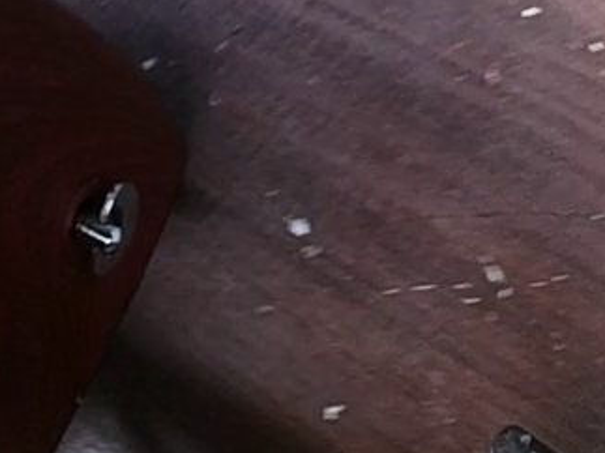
Operator: Camera-wise, the spot at (560, 380) or the spot at (38, 98), which is closer?
Robot: The spot at (38, 98)
Operator: Who is nearer to the camera, the spot at (242, 255) or the spot at (36, 225)?
Robot: The spot at (36, 225)
Operator: Is the spot at (429, 440) more than 20 centimetres from where the picture was taken? Write 1 for yes and 0 for no.
Robot: 0
Operator: How far does the camera sit from the spot at (549, 233)?
Robot: 15.3 centimetres
Operator: How long would a straight line from the spot at (560, 380) to the spot at (364, 276) be?
Robot: 5.6 centimetres
Operator: How far does the spot at (364, 276) lie from the point of view of this shot?
Robot: 15.2 centimetres
